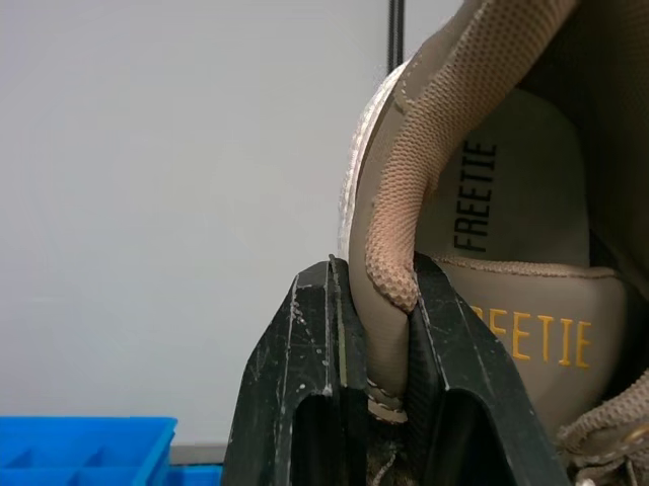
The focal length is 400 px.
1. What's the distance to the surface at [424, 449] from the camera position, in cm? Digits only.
6.2
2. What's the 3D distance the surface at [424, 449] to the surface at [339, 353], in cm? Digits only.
2.1
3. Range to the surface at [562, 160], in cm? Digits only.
10.6
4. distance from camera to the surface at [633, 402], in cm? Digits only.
6.8
